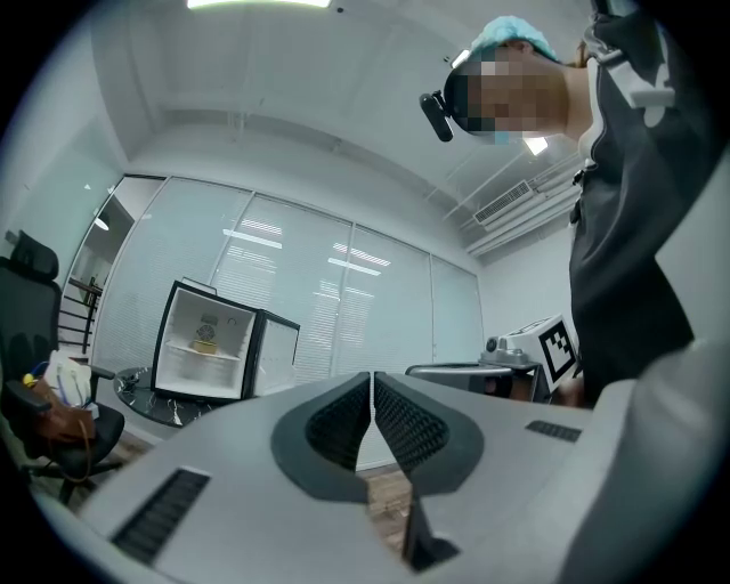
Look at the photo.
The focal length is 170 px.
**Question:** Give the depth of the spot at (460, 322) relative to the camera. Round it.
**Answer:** about 2.14 m

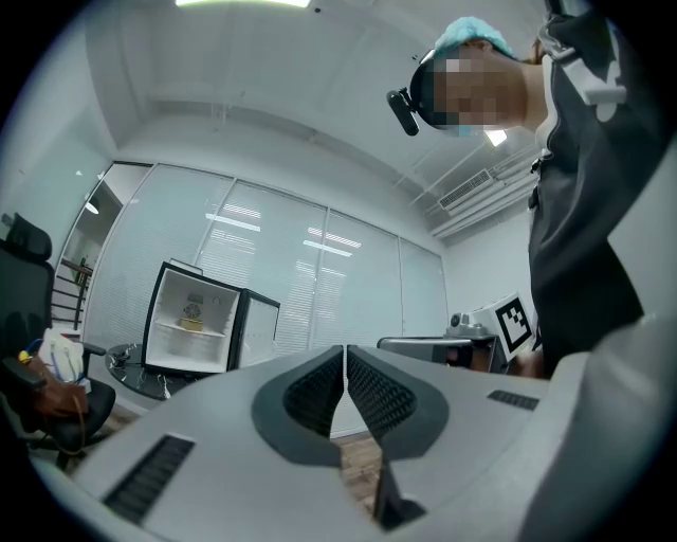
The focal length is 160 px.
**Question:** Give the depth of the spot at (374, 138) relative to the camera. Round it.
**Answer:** about 1.82 m

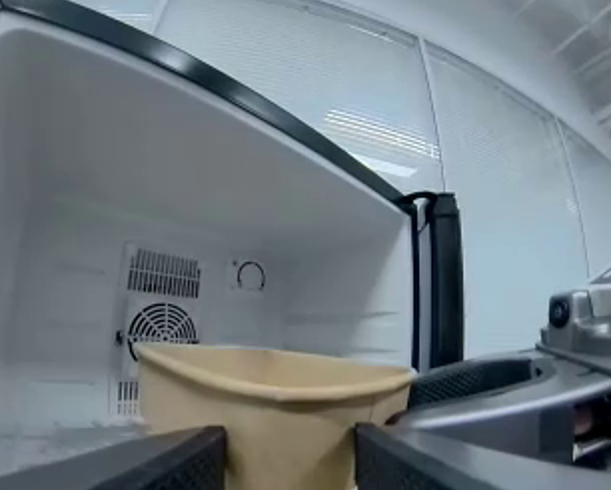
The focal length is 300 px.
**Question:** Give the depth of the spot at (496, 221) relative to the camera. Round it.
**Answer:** about 1.14 m

